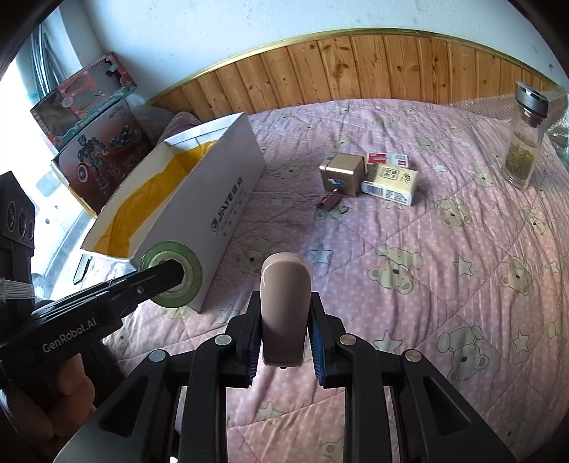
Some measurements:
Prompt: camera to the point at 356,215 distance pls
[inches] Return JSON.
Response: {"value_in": 10.9}

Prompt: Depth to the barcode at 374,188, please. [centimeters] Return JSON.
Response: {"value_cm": 27.9}

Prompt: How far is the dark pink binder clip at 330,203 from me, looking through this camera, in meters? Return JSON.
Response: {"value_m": 0.297}

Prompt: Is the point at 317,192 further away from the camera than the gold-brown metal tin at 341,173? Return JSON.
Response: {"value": true}

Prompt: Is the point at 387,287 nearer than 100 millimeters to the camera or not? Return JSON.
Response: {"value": false}

